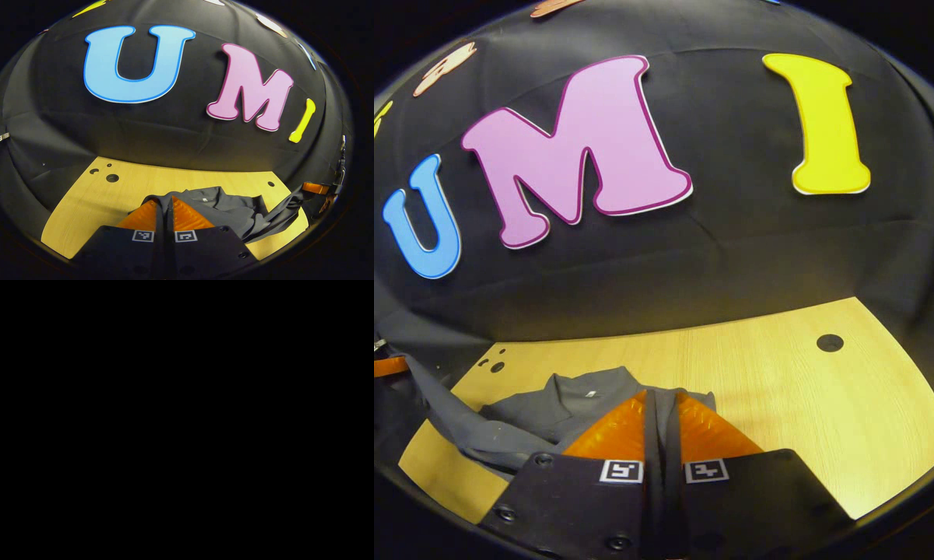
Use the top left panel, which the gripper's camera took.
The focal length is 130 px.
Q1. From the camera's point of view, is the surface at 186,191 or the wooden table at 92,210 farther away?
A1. The surface at 186,191.

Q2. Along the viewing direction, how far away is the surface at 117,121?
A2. 35.4cm.

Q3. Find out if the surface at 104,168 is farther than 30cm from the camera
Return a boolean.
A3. True

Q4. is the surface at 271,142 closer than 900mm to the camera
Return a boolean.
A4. True

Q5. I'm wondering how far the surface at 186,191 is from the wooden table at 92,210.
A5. 35.3cm.

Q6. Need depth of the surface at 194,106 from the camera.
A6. 35.8cm.

